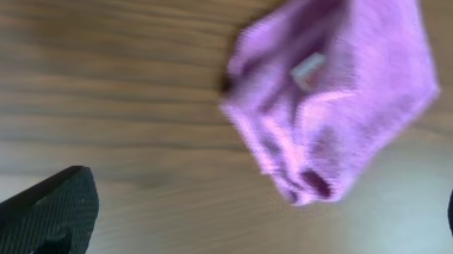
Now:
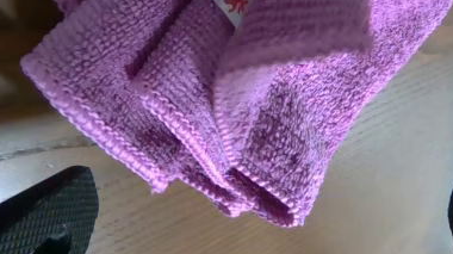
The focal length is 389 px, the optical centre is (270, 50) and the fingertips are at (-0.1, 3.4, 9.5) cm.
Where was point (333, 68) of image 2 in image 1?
[354, 121]
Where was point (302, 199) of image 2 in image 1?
[338, 182]
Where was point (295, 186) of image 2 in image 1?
[334, 175]
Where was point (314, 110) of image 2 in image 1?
[344, 142]
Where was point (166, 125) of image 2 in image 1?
[274, 135]
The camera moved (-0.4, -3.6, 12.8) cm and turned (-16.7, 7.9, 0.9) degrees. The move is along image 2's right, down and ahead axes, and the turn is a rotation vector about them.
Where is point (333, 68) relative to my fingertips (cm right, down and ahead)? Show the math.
In image 1: (354, 121)
Lens distortion: small
Corrected for the turn = (354, 121) rotated by (16.7, -7.9, -0.9) degrees = (298, 5)
Disparity in y = 5 - 68 = -63 px
Pixels from centre = 5 - 50 = -45 px
Depth = (focal length · move down - pixels from centre · move ahead) / disparity = (389 · (-3.6) - (-45) · 12.8) / (-63) = (-1400.4 - (-576)) / (-63) = -824.4 / (-63) = 13.1 cm
Right of the camera = (x - centre x) · depth / focal length = (333 - 270) · 13.1 / 389 = 2.1 cm
Down from the camera = (y - centre y) · depth / focal length = (68 - 50) · 13.1 / 389 = 0.6 cm
From the fingertips = (right, down, depth) - fingertips = (2.1, 0.6, 13.1) - (-0.1, 3.4, 9.5) = (2.2, -2.8, 3.6) cm
Between the fingers? no
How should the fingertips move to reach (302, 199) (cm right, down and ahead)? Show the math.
In image 1: (338, 182)
Lens distortion: small
Corrected for the turn = (338, 182) rotated by (16.7, -7.9, -0.9) degrees = (282, 62)
Disparity in y = 62 - 199 = -137 px
Pixels from centre = 62 - 50 = 12 px
Depth = (focal length · move down - pixels from centre · move ahead) / disparity = (389 · (-3.6) - 12 · 12.8) / (-137) = (-1400.4 - 153.6) / (-137) = -1554 / (-137) = 11.3 cm
Right of the camera = (x - centre x) · depth / focal length = (302 - 270) · 11.3 / 389 = 0.9 cm
Down from the camera = (y - centre y) · depth / focal length = (199 - 50) · 11.3 / 389 = 4.3 cm
From the fingertips = (right, down, depth) - fingertips = (0.9, 4.3, 11.3) - (-0.1, 3.4, 9.5) = (1.0, 0.9, 1.8) cm
Between the fingers? maybe
